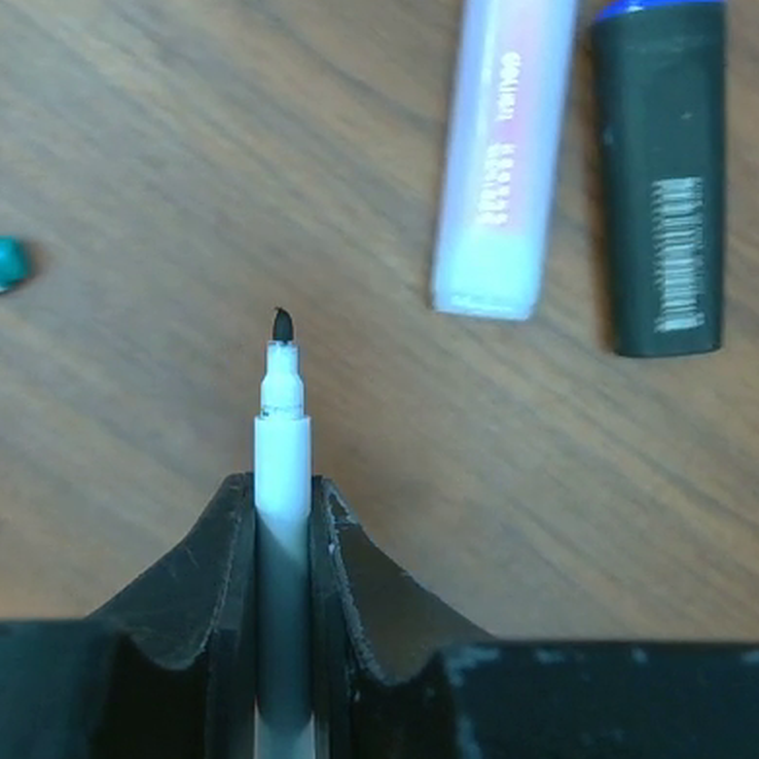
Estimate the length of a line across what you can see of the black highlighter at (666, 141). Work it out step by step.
Physical span ≈ 2.6 cm
Edges: (600, 141), (724, 141)
Apparent span = 724 − 600 = 124 px
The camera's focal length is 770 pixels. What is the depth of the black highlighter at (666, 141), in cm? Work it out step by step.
Depth = focal length × physical span / apparent span = 770 × 2.6 / 124 = 16.1 cm
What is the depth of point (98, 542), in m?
0.191
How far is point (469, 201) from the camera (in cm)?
16.7
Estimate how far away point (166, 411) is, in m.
0.187
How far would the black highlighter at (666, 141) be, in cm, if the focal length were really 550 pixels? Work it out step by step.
Depth = focal length × physical span / apparent span = 550 × 2.6 / 124 = 11.5 cm
